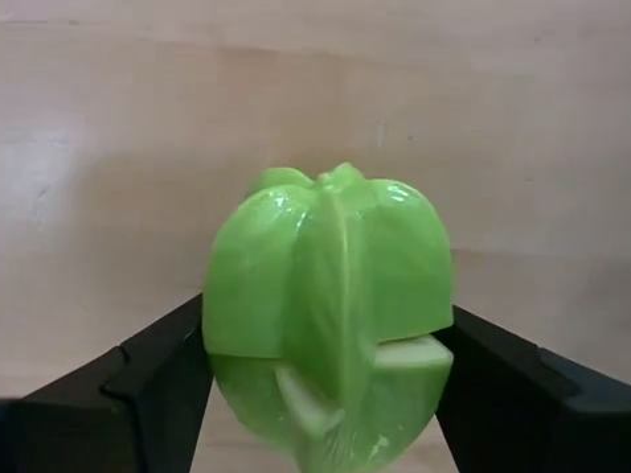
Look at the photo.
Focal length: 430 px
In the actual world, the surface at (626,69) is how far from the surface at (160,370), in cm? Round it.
approx. 12cm
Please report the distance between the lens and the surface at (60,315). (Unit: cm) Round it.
approx. 11cm
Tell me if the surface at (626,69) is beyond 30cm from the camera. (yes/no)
no
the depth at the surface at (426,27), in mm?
approx. 101mm
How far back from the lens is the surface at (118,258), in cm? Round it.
approx. 11cm
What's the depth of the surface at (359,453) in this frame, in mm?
approx. 85mm
